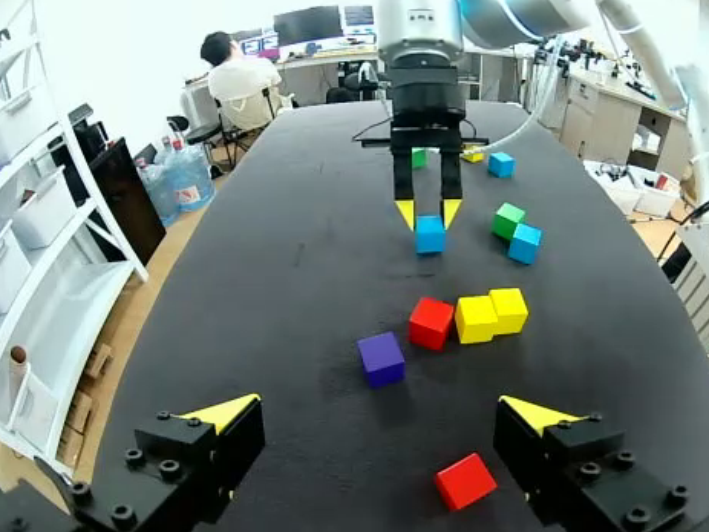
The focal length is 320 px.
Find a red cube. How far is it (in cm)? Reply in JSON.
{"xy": [432, 318], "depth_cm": 26.8}
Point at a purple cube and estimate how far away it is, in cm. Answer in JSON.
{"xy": [382, 353], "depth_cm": 24.8}
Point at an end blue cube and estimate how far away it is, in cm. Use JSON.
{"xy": [501, 161], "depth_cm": 45.8}
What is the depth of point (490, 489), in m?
0.17
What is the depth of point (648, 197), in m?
1.51
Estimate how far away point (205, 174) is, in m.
1.87
